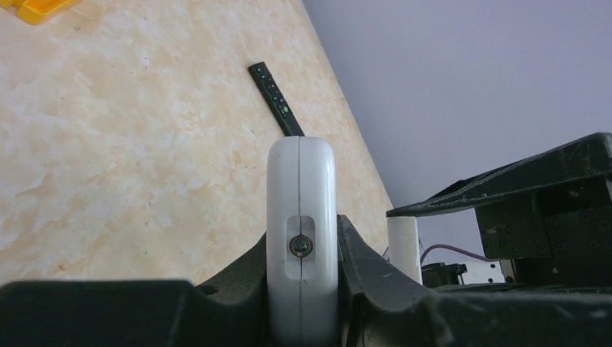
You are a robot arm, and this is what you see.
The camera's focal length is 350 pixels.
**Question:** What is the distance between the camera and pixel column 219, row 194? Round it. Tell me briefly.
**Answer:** The camera is 40 cm from pixel column 219, row 194.

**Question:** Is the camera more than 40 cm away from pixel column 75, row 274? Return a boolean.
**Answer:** False

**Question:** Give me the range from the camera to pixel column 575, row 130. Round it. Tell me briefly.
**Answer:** 67 cm.

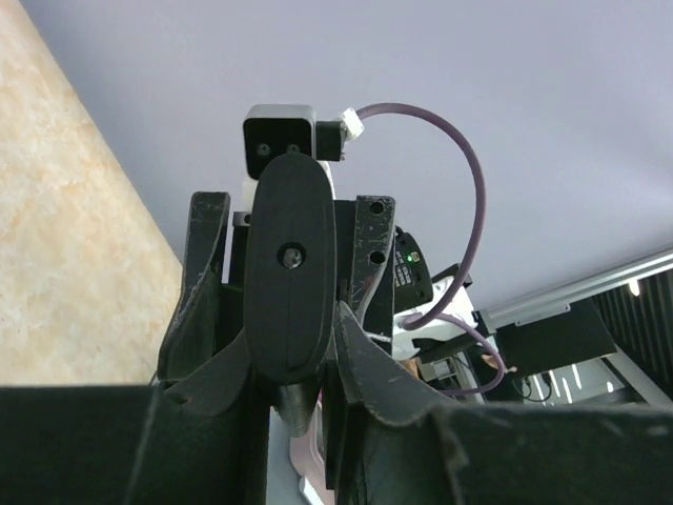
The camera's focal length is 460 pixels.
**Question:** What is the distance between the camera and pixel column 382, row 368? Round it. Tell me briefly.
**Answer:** The camera is 10 cm from pixel column 382, row 368.

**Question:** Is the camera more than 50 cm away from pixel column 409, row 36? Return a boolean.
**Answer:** True

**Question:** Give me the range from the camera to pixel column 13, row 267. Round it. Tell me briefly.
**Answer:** 43 cm.

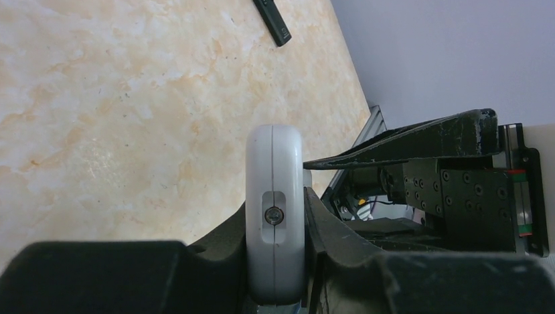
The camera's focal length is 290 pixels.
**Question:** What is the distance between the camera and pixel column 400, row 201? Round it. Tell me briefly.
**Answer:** The camera is 49 cm from pixel column 400, row 201.

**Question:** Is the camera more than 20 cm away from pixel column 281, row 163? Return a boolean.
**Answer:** False

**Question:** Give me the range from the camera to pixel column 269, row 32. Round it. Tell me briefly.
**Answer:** 45 cm.

